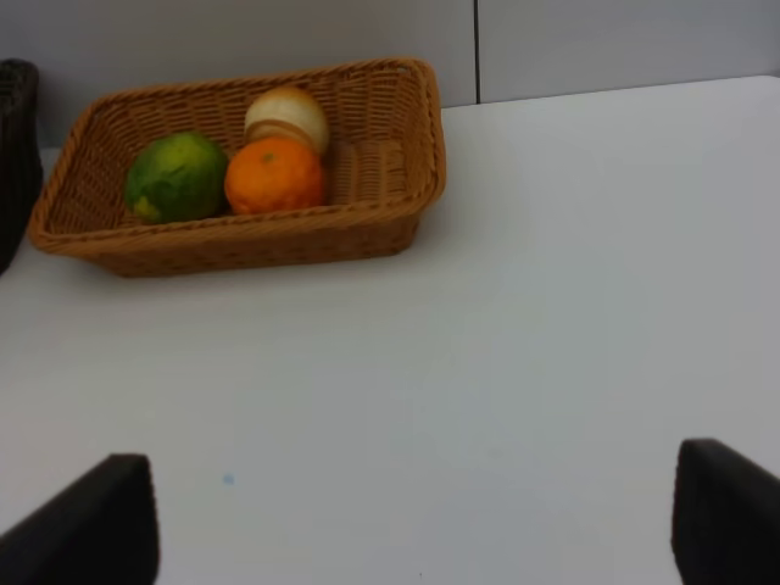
does the gripper need to shift left to line up with the round orange
(yes/no)
Yes
i need the depth for the round orange
53.0 cm
